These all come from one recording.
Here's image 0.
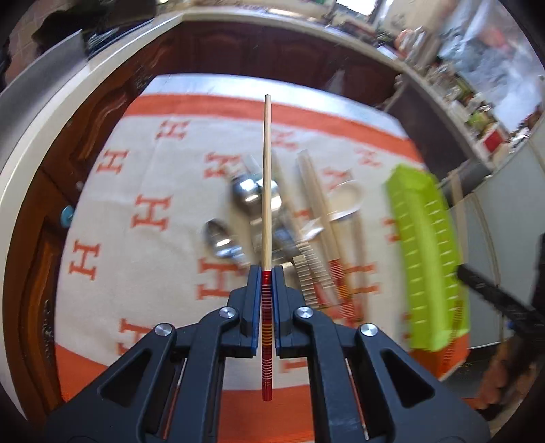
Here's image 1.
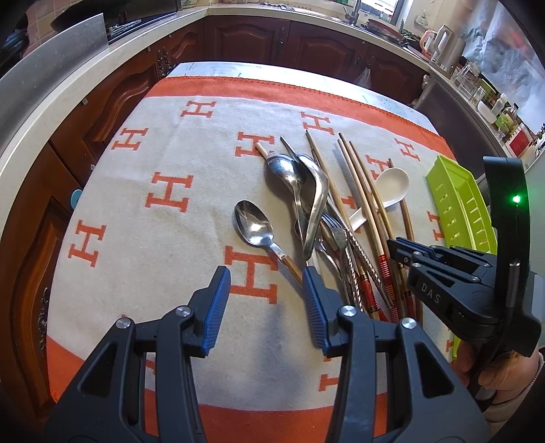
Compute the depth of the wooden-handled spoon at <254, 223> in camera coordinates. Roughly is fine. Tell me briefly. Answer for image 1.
18 cm.
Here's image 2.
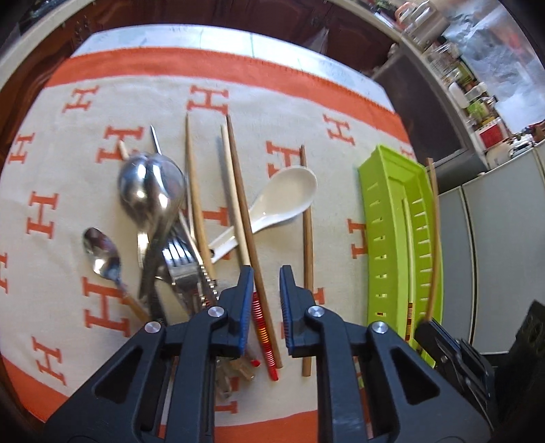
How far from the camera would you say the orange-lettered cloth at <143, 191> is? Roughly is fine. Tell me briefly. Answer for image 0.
Somewhere near 23 cm.
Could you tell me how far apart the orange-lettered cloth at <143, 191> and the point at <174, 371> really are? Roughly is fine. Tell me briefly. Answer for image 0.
Looks like 23 cm.
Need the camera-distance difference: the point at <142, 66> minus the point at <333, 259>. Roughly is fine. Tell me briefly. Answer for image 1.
15 cm more distance.
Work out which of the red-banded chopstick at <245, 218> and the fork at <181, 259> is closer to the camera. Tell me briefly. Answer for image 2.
The fork is nearer.
